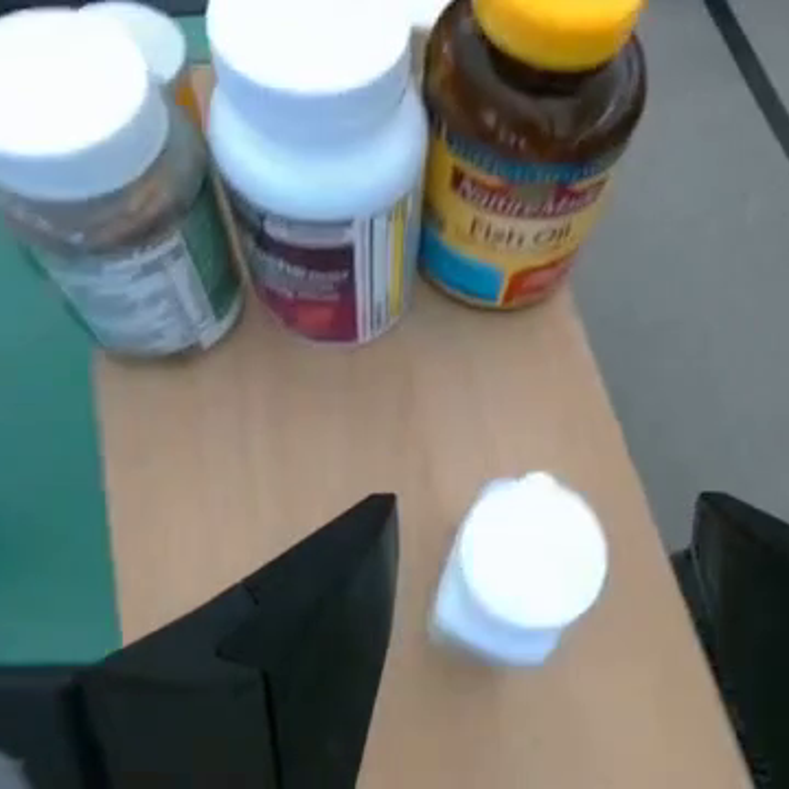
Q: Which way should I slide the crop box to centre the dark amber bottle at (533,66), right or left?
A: right
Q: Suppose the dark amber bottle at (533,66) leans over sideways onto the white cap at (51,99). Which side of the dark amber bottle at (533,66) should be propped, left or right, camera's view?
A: left
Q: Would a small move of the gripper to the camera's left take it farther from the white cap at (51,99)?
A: no
